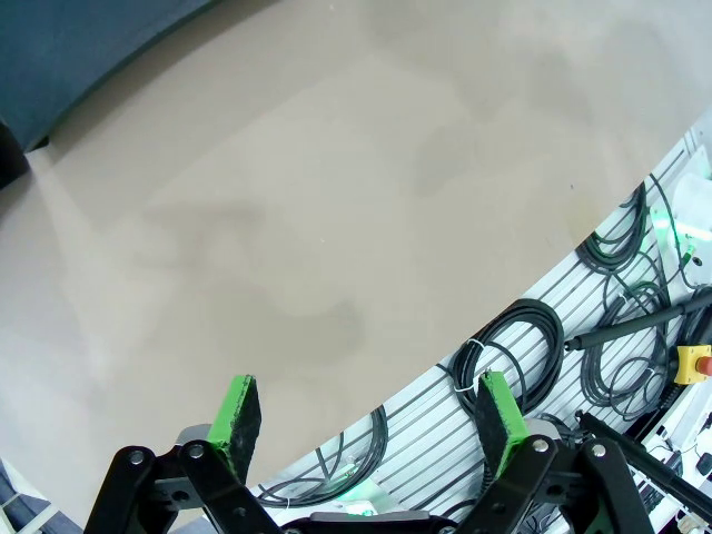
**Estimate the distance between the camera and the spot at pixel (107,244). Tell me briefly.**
Maybe 0.248 meters.

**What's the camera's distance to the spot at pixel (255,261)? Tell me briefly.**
The spot at pixel (255,261) sits about 0.275 meters away.

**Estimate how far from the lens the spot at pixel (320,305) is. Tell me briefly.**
Roughly 0.292 meters.

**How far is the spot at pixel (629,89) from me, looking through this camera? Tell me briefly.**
Depth: 0.312 meters.

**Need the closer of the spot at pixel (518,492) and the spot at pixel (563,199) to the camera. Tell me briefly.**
The spot at pixel (518,492) is the nearer one.

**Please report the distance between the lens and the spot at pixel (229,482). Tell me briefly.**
Estimated at 0.079 meters.

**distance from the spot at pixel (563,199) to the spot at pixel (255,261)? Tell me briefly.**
My estimate is 0.264 meters.

